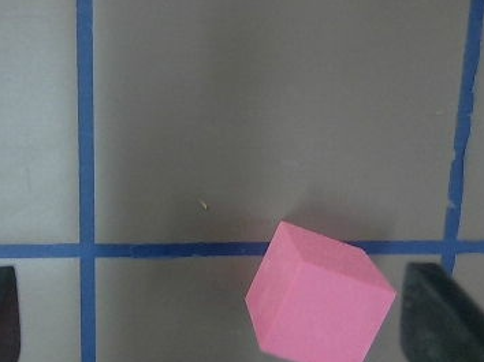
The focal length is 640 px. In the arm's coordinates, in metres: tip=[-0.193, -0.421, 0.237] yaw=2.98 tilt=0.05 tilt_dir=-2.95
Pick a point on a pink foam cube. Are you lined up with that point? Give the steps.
Pink foam cube: at (320, 298)
Going straight down, the gripper lands at: (173, 112)
Error right in the image ≈ 0.079 m
Error up in the image ≈ -0.098 m
Image right, in the arm's axes = (cos(yaw), sin(yaw)) = (cos(2.98), sin(2.98)) = (-0.987, 0.161)
Image up, in the arm's axes = (-sin(yaw), cos(yaw)) = (-0.161, -0.987)
Move = error right × image right + error up × image up = 0.079 × (-0.987, 0.161) + (-0.098) × (-0.161, -0.987) = (-0.062, 0.109) m
Target = tip + move = (-0.193, -0.421) + (-0.062, 0.109) = (-0.255, -0.312) m
Length of the move = √((-0.062)² + 0.109²) = 0.125 m
Lined up (within 0.02 m)? 0.125 ≥ 0.02, so no
